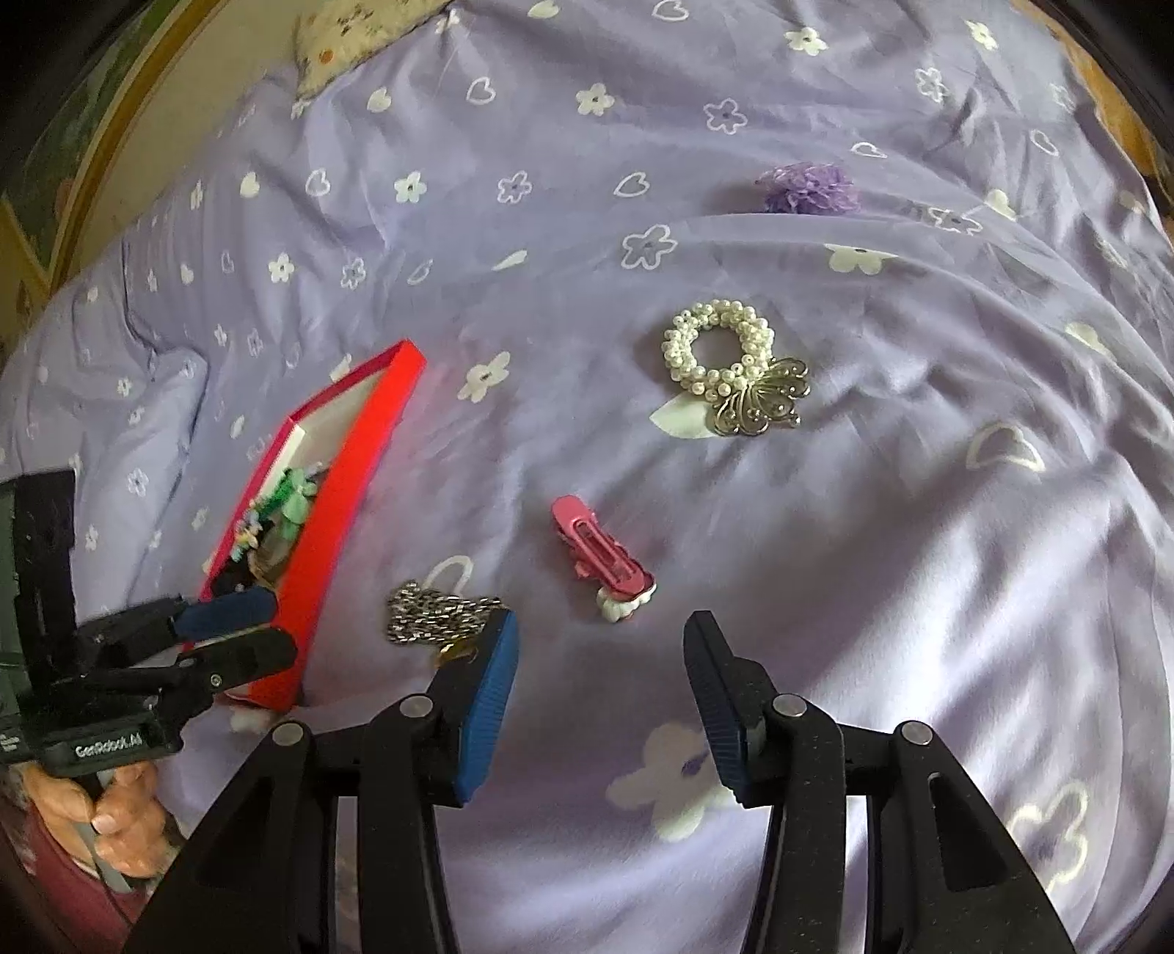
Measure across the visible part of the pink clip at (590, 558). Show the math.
Physical size ≈ 1.9 cm
Edge pixels: (574, 570), (616, 541)
Size in the image = √((616 − 574)² + (570 − 541)²) = 51 px
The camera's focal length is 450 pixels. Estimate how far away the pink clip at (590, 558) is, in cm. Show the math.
Depth = focal length × physical size / size in the image = 450 × 1.9 / 51 = 16.8 cm
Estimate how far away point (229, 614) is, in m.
0.158
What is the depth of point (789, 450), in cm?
16.3
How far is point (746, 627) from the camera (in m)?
0.131
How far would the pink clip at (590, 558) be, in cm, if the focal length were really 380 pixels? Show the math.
Depth = focal length × physical size / size in the image = 380 × 1.9 / 51 = 14.2 cm
